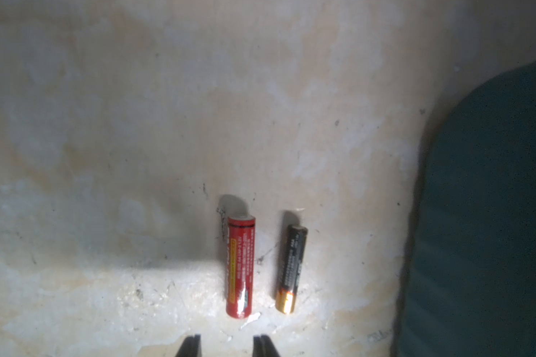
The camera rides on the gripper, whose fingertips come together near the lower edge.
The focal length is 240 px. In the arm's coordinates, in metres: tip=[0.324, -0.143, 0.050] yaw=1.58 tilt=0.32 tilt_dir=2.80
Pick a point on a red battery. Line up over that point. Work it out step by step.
Red battery: pixel (243, 223)
Going straight down, the gripper lands at: (227, 310)
Gap right in the picture ≈ 0.007 m
Gap up in the picture ≈ 0.042 m
Picture right, in the arm's axes = (cos(yaw), sin(yaw)) = (cos(1.58), sin(1.58)) = (-0.009, 1.000)
Picture up, in the arm's axes = (-sin(yaw), cos(yaw)) = (-1.000, -0.009)
Move = gap right × picture right + gap up × picture up = 0.007 × (-0.009, 1.000) + 0.042 × (-1.000, -0.009) = (-0.042, 0.007) m
Target = tip + move = (0.324, -0.143) + (-0.042, 0.007) = (0.282, -0.136) m
Distance to move = √((-0.042)² + 0.007²) = 0.043 m
Lined up to begin with (within 0.02 m)? 0.043 ≥ 0.02, so no
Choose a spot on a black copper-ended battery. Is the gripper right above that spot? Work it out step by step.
Black copper-ended battery: pixel (286, 297)
Going straight down, the gripper lands at: (227, 310)
Gap right in the picture ≈ 0.030 m
Gap up in the picture ≈ 0.004 m
Picture right, in the arm's axes = (cos(yaw), sin(yaw)) = (cos(1.58), sin(1.58)) = (-0.009, 1.000)
Picture up, in the arm's axes = (-sin(yaw), cos(yaw)) = (-1.000, -0.009)
Move = gap right × picture right + gap up × picture up = 0.030 × (-0.009, 1.000) + 0.004 × (-1.000, -0.009) = (-0.004, 0.030) m
Target = tip + move = (0.324, -0.143) + (-0.004, 0.030) = (0.320, -0.113) m
Distance to move = √((-0.004)² + 0.030²) = 0.030 m
Lined up (within 0.02 m)? 0.030 ≥ 0.02, so no
